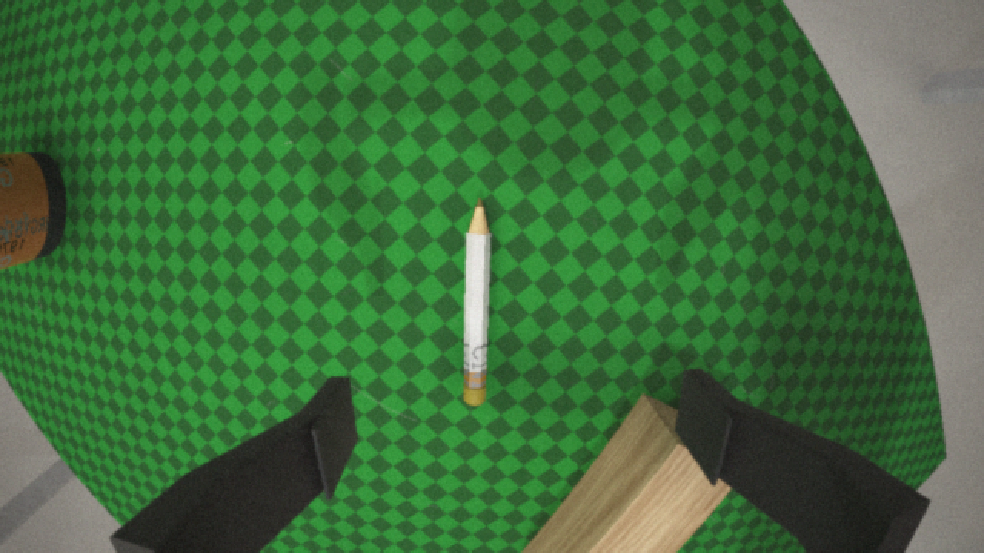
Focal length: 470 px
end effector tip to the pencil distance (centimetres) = 5.5
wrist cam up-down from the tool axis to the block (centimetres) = down by 5.2
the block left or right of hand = right
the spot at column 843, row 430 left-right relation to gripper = right
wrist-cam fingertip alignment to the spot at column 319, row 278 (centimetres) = left by 8.4 / up by 3.1
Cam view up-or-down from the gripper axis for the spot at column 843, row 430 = down
